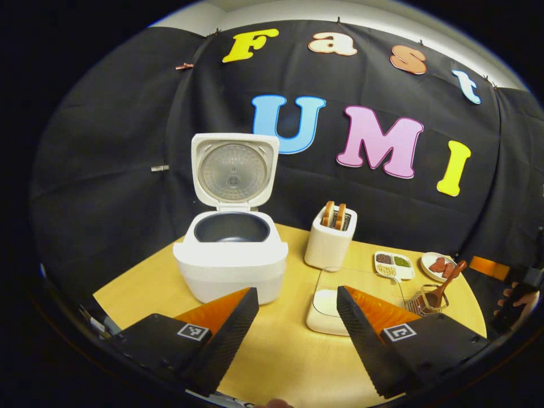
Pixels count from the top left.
Query: Which one is farther, camera-wise: the spot at [374, 312] or the spot at [400, 281]?
Result: The spot at [400, 281], I'd say.
Query: Which one is farther, camera-wise: the spot at [334, 193] or the spot at [340, 247]?
Result: The spot at [334, 193], I'd say.
Query: Which one is farther, camera-wise: the spot at [330, 214] or the spot at [270, 235]?
Result: The spot at [330, 214], I'd say.
Query: Compute the depth of the spot at [327, 235] in camera coordinates. Give it in inches.
Result: Looks like 18 inches.
Query: need distance the spot at [327, 235] to the spot at [334, 193]
Give it in inches.
Result: 13 inches or so.
